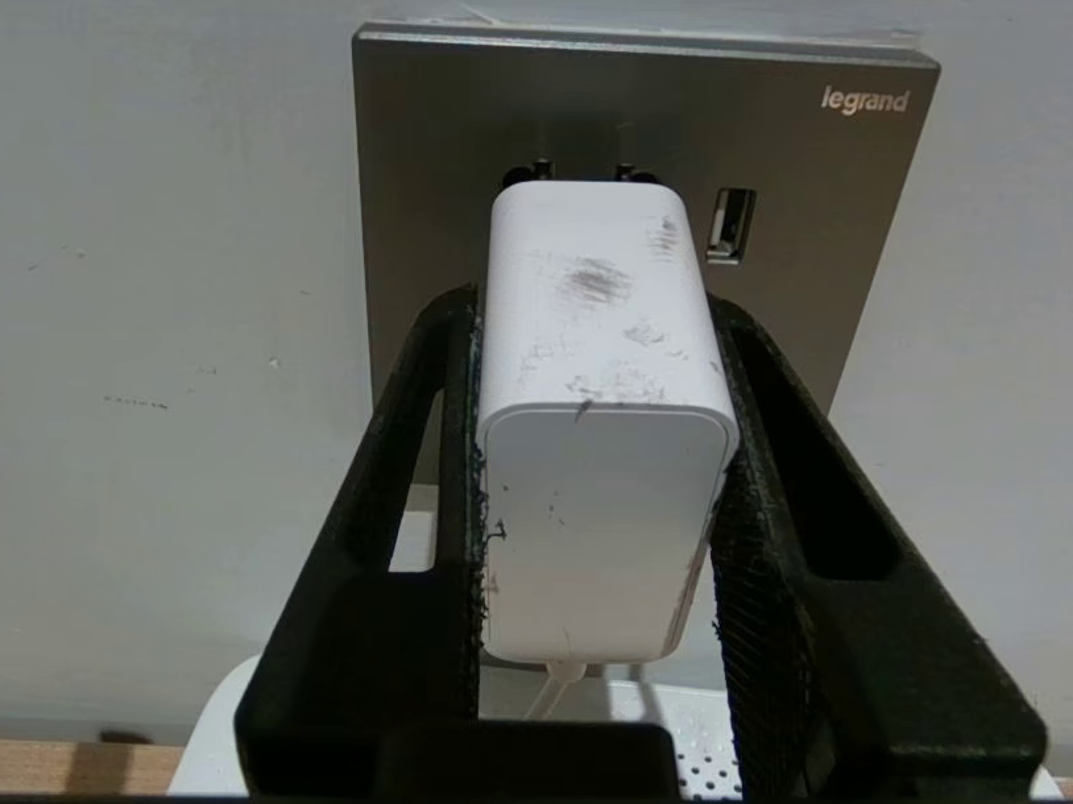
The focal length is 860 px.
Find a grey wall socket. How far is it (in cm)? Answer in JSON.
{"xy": [643, 119], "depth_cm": 12.6}
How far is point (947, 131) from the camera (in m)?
0.133
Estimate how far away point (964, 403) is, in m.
0.159
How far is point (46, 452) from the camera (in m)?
0.174
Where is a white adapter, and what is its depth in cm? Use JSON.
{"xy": [604, 396], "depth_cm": 9.4}
